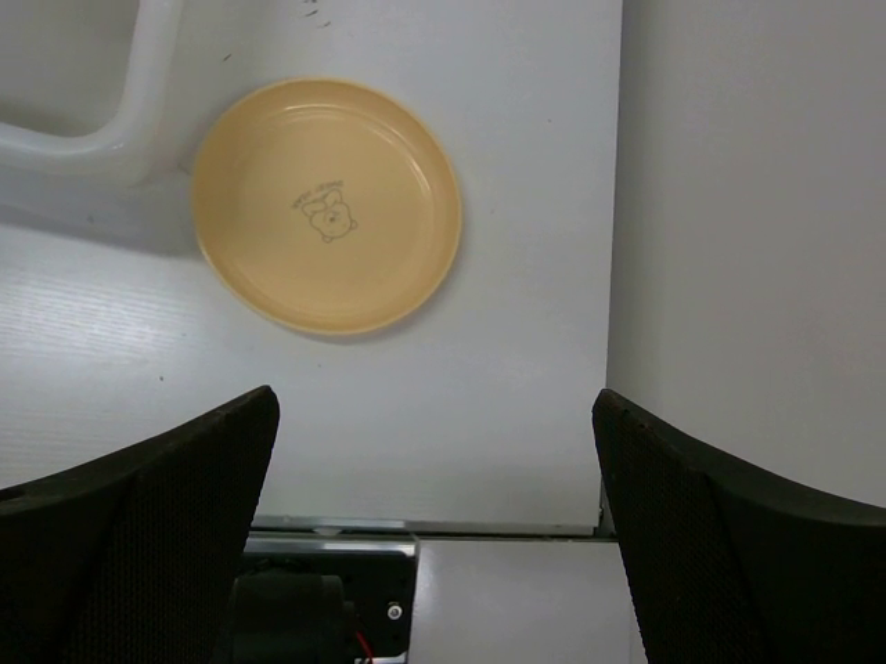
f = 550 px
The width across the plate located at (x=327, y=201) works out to 19.8 centimeters.
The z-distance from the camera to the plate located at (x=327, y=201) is 42.1 centimeters.
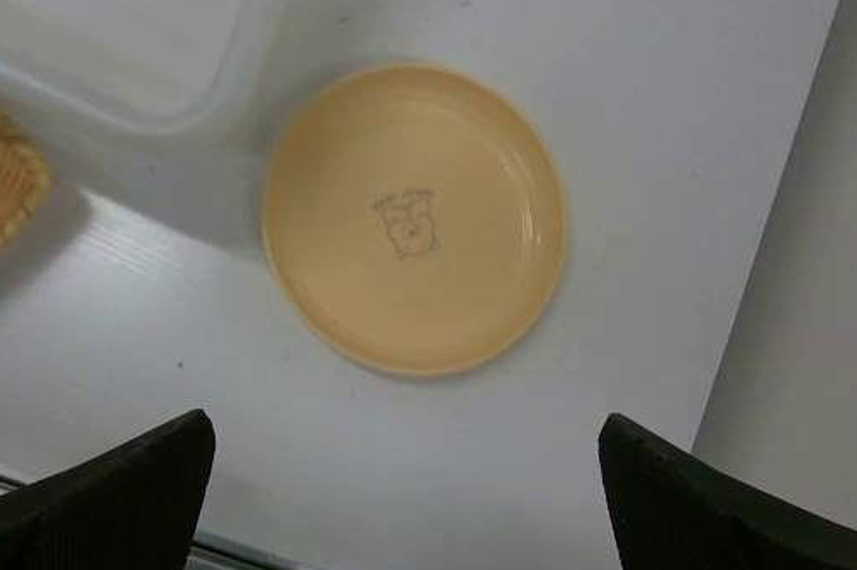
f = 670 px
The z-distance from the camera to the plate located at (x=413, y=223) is 43.9 centimeters.
